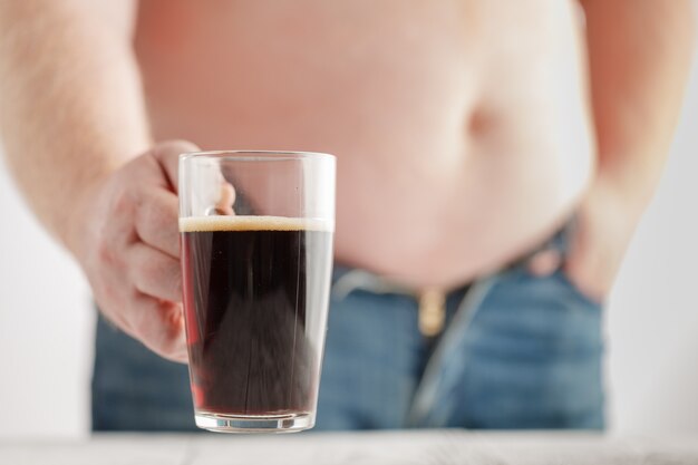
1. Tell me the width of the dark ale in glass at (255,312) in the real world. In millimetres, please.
75mm
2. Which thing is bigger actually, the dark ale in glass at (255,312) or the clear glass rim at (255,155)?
the dark ale in glass
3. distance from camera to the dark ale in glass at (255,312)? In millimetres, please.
799mm
